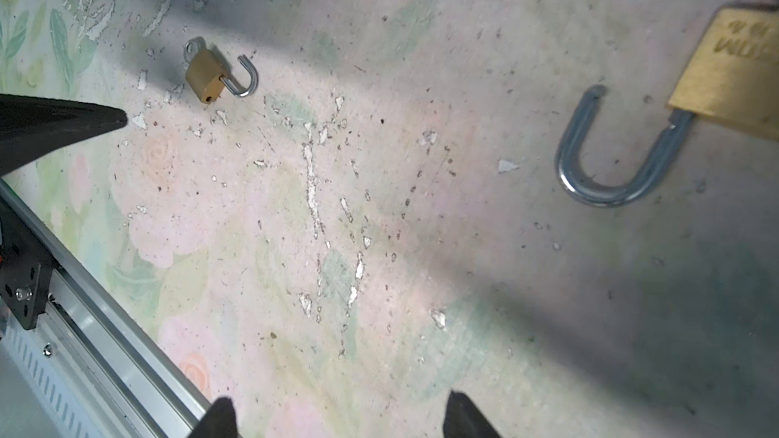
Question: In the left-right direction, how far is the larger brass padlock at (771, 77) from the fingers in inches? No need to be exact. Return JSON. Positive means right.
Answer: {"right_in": 5}

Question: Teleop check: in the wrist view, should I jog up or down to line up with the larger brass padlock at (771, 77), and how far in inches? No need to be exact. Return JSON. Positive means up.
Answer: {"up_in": 3}

